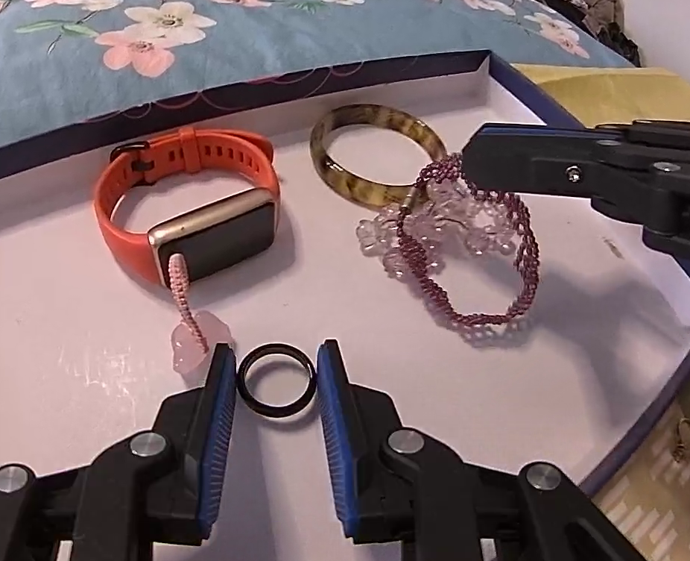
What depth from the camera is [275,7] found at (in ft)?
1.510

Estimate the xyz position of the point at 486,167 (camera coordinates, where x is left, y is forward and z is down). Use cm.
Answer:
(-4.7, 14.1, -3.5)

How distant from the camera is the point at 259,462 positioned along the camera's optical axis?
0.393 feet

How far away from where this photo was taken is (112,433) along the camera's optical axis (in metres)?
0.114

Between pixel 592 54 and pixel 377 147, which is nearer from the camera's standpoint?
pixel 377 147

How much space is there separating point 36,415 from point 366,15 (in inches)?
21.10

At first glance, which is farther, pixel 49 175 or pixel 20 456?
pixel 49 175

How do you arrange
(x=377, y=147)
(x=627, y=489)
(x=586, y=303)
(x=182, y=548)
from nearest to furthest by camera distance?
(x=182, y=548), (x=627, y=489), (x=586, y=303), (x=377, y=147)

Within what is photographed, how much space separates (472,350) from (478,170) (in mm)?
60

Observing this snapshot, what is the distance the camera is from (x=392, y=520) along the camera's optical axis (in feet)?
0.236

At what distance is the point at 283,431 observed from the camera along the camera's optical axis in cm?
12.6

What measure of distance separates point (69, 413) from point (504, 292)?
156 mm

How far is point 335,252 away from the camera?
0.166 meters

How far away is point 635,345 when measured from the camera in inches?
6.57

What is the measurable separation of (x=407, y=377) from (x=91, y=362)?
9.9 cm

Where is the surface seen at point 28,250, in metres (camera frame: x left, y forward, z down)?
(0.116, 0.141, -0.009)

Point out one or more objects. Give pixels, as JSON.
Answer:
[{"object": "orange smartwatch", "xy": [188, 214]}, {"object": "pink cord charm", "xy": [195, 326]}, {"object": "purple beaded bracelet", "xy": [486, 266]}, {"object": "black ring", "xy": [275, 382]}, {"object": "mottled bangle", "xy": [374, 165]}, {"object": "clear bead bracelet", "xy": [463, 236]}]

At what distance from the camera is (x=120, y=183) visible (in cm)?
15.6
